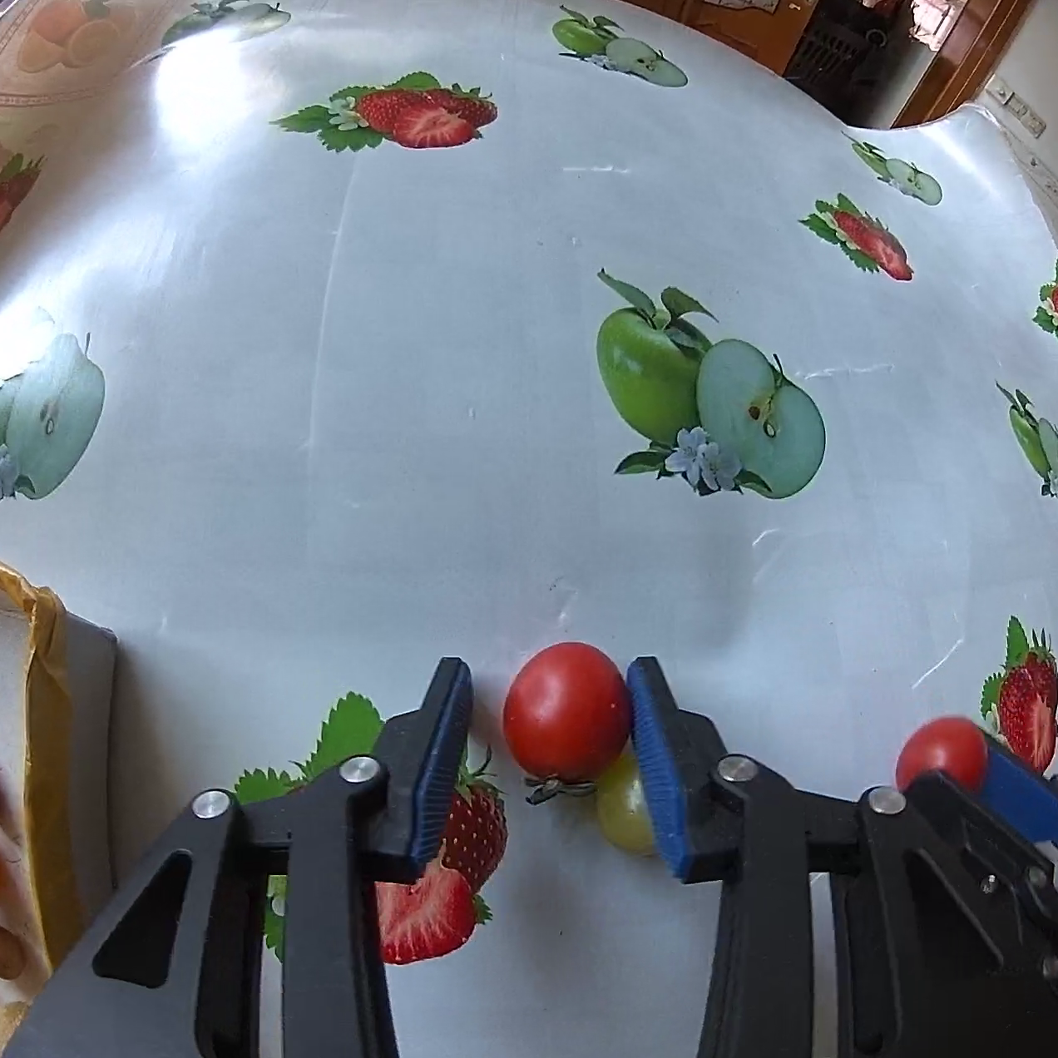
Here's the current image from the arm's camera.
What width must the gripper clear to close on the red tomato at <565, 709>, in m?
I'd estimate 0.028m.
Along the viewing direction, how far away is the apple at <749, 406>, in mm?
Approximately 161mm.
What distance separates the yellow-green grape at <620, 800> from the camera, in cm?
That's 10.7cm.
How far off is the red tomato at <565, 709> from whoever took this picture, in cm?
Close to 10.5cm.
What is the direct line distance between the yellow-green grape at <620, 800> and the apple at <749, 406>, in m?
My estimate is 0.131m.
